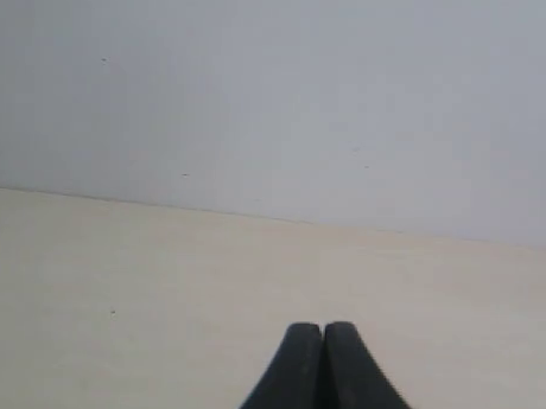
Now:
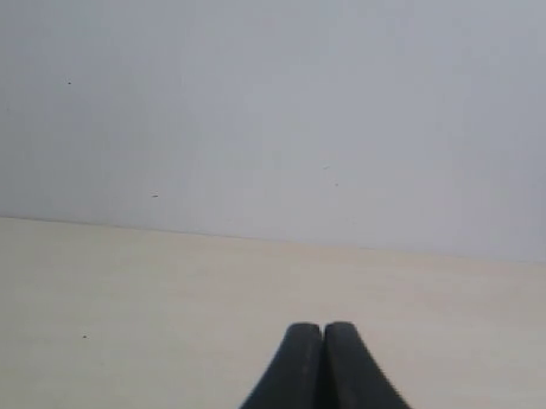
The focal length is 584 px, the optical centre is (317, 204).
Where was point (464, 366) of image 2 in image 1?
[497, 355]
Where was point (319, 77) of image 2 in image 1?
[355, 57]
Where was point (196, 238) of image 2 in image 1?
[227, 218]
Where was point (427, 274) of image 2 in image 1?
[460, 260]
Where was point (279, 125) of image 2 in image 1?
[313, 105]
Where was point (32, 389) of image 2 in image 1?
[67, 361]
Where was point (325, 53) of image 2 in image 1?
[362, 32]
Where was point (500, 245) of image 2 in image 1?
[536, 233]
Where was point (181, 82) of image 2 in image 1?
[215, 60]
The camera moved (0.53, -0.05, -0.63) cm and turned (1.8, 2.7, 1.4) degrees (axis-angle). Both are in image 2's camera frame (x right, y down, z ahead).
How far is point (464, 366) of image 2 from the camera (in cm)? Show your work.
Same point in image 1: (497, 355)
Lens distortion: small
With the camera's turn undone = (497, 355) rotated by (-1.8, -2.7, -1.4) degrees = (472, 368)
Disparity in x = 472 - 464 = 8 px, too small to triangulate
Depth by eye ~ 50.9 cm
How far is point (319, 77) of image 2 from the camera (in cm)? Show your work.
Same point in image 1: (355, 57)
Lens distortion: small
With the camera's turn undone = (355, 57) rotated by (-1.8, -2.7, -1.4) degrees = (324, 76)
Disparity in x = 324 - 319 = 5 px, too small to triangulate
Depth by eye ~ 61.9 cm
